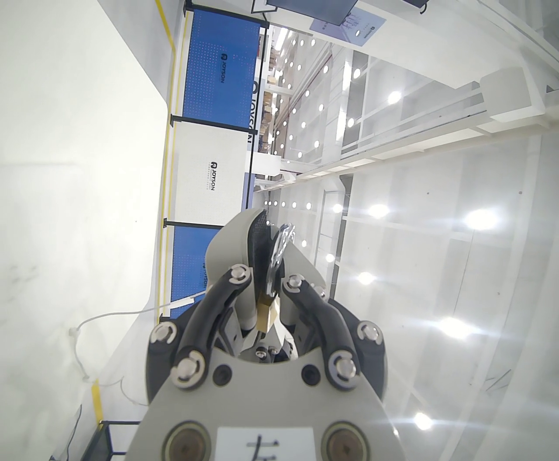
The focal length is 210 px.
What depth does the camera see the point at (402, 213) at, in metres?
around 5.05 metres

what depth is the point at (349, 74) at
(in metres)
around 5.70 metres

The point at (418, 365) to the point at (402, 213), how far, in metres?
around 3.74 metres

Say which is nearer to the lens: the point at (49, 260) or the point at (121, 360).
the point at (49, 260)

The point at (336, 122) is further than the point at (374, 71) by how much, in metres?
around 1.07 metres

